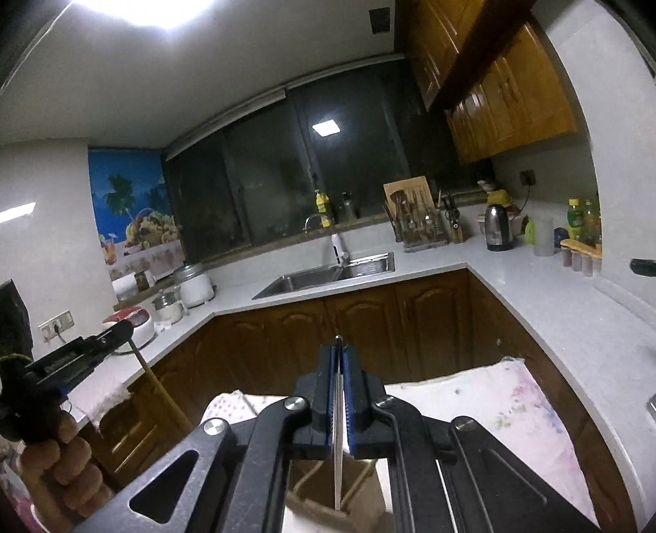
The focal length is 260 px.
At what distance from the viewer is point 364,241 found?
1613 mm

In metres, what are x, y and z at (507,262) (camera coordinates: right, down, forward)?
(0.715, -0.028, 0.856)

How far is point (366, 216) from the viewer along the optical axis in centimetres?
168.1

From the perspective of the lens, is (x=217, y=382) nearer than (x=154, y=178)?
Yes

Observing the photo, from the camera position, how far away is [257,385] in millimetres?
1421

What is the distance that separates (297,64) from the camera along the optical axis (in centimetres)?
137.2

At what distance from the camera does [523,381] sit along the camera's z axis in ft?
1.180

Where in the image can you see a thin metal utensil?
(337,472)

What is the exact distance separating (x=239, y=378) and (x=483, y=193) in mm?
1946

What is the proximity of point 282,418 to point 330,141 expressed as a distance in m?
1.819

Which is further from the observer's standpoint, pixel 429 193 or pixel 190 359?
pixel 429 193

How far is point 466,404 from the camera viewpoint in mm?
378

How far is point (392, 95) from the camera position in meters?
1.475

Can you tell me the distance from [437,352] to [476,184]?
1.135 m

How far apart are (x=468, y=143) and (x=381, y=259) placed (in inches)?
33.85

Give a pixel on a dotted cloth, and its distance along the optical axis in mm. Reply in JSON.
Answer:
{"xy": [499, 409], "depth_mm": 333}

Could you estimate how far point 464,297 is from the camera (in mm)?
1060

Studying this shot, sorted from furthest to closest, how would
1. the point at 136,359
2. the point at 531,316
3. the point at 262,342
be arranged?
the point at 262,342 > the point at 136,359 > the point at 531,316

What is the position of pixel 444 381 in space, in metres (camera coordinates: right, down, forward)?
(0.239, 0.233, 0.455)
